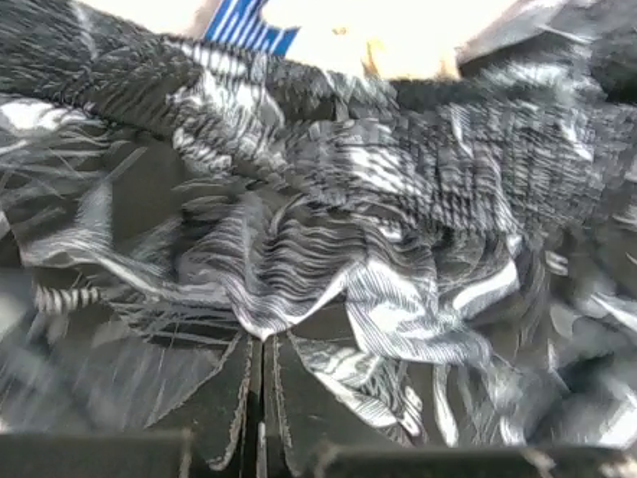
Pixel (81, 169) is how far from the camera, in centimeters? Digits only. 17.6
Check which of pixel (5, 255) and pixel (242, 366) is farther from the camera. pixel (5, 255)
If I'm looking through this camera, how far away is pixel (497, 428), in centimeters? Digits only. 22.1
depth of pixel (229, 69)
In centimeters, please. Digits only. 19.9
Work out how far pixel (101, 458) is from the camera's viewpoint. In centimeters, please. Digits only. 3.2
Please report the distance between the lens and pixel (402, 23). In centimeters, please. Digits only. 24.6
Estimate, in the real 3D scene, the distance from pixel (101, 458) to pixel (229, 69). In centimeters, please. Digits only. 18.3
